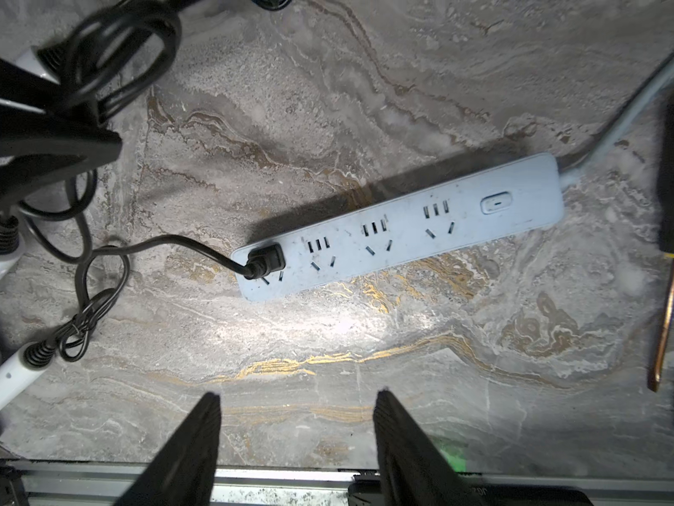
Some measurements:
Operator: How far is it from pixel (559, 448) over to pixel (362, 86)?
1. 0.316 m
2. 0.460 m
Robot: 1
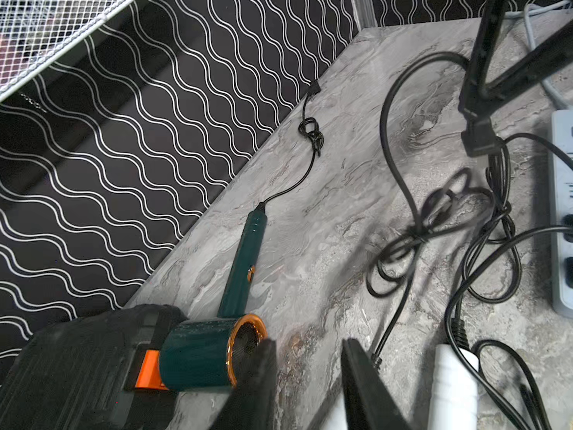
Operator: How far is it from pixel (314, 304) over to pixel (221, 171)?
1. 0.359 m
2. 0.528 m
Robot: 1
